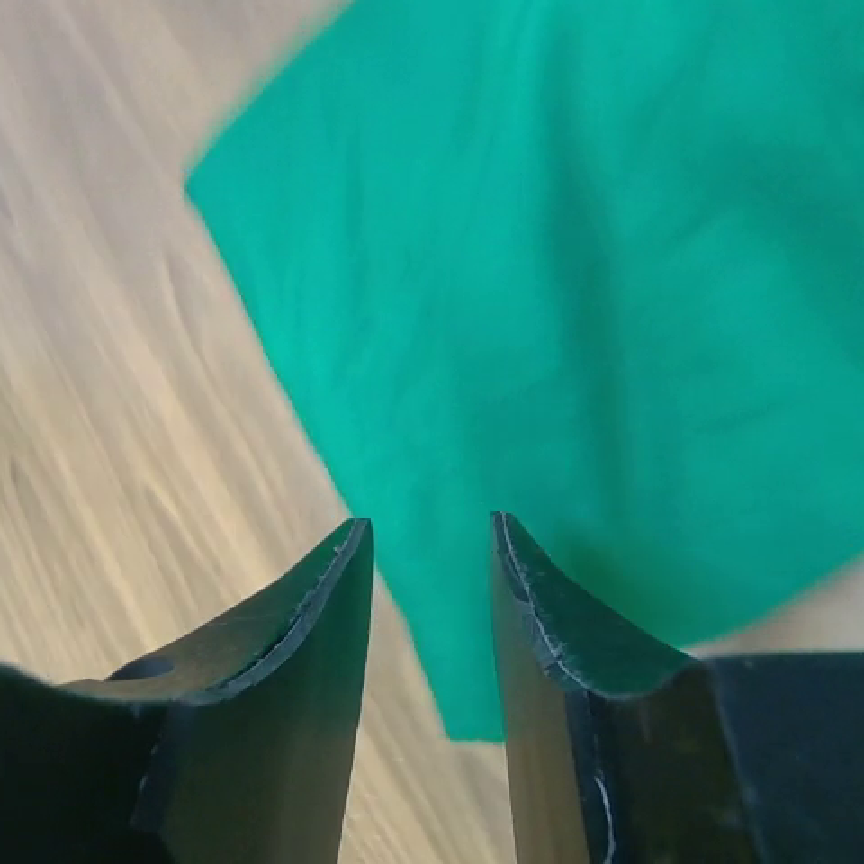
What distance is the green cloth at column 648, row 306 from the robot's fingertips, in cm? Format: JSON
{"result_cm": 9.0}
